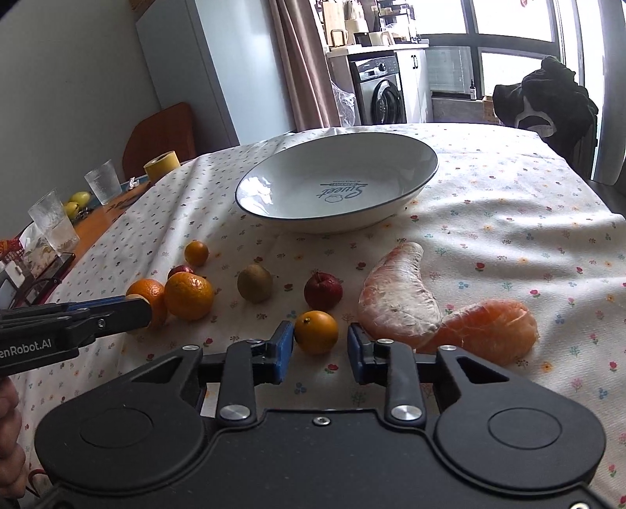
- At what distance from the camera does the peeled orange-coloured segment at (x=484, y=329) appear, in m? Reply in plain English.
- The camera sees the peeled orange-coloured segment at (x=484, y=329) at a depth of 0.133 m.
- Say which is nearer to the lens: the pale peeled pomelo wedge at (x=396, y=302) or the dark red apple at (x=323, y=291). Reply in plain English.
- Looking at the pale peeled pomelo wedge at (x=396, y=302) and the dark red apple at (x=323, y=291), what sits nearer the lens is the pale peeled pomelo wedge.
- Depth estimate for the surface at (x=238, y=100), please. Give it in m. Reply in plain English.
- Measured from the camera, the surface at (x=238, y=100) is 0.981 m away.
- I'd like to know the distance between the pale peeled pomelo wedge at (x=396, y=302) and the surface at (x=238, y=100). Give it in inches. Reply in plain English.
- The Euclidean distance from the pale peeled pomelo wedge at (x=396, y=302) to the surface at (x=238, y=100) measures 43.4 in.
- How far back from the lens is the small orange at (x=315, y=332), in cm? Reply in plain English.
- Measured from the camera, the small orange at (x=315, y=332) is 16.0 cm away.
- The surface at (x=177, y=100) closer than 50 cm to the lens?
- no
